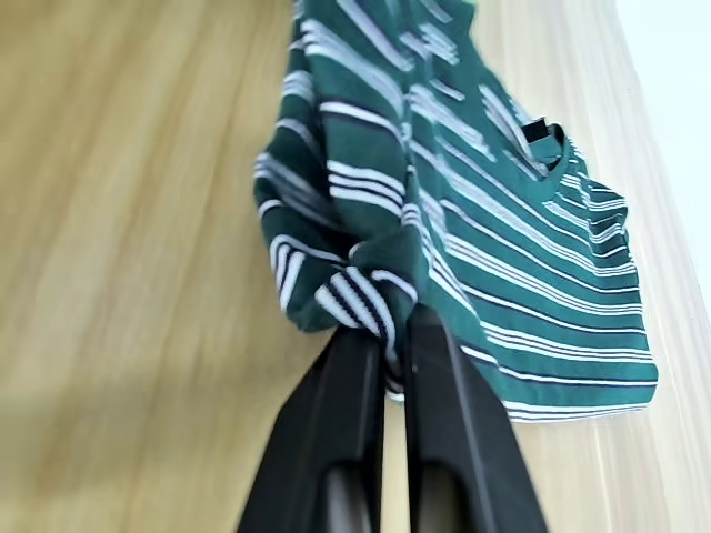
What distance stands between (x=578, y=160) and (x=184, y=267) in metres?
0.371

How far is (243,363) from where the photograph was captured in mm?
119

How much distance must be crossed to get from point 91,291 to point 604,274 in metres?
0.365

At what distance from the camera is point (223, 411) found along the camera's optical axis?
11.2cm

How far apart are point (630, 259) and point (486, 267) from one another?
8.56 inches

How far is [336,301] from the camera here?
0.240 feet

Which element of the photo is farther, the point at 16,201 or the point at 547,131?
the point at 547,131

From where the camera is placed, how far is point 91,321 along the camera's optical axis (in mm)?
101

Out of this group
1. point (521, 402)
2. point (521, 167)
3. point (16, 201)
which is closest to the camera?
point (16, 201)

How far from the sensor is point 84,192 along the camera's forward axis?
109 millimetres

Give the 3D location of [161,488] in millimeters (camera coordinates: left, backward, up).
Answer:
(59, -100, -60)

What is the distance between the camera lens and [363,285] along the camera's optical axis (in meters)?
0.075

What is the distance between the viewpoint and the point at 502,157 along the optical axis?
25.2 cm

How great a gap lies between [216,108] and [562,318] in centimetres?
25.3

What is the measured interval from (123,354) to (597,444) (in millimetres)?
282

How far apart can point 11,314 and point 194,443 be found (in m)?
0.062

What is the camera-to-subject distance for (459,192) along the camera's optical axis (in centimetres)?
20.7

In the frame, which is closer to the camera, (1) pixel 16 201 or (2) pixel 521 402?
(1) pixel 16 201

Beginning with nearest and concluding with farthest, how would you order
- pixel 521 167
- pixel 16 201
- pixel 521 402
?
pixel 16 201, pixel 521 402, pixel 521 167

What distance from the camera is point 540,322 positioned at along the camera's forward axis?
23.0 centimetres

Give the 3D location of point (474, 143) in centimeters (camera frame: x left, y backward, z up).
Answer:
(-7.6, -22.9, 9.7)

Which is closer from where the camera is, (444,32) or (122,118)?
(122,118)

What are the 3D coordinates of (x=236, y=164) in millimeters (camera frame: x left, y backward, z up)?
(51, -136, 49)
